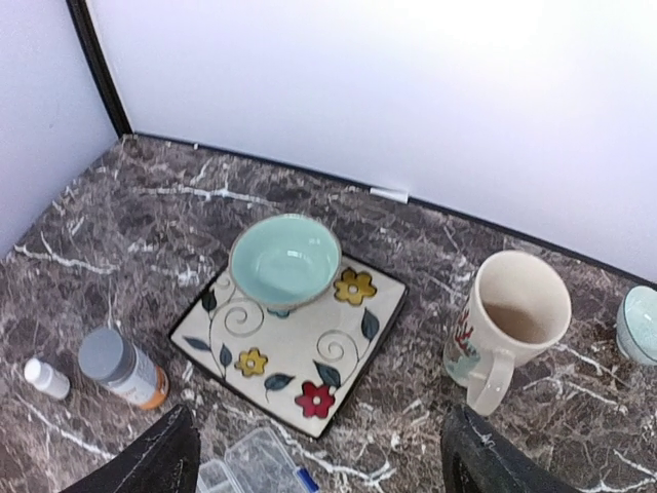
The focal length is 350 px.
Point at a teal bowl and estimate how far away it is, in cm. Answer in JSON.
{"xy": [283, 264], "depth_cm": 40.5}
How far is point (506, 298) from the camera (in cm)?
30.6
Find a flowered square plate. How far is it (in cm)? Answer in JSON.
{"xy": [298, 362], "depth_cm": 36.0}
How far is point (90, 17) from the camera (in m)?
0.51
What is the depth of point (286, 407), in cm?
32.5
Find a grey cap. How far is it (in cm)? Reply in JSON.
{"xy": [106, 353], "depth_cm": 26.4}
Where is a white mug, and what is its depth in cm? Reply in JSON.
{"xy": [514, 315], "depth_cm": 30.8}
